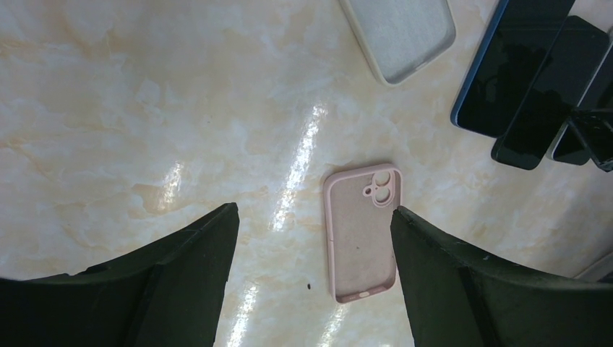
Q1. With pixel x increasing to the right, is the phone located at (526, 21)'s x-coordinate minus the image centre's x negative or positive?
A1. positive

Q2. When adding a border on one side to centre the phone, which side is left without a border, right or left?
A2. left

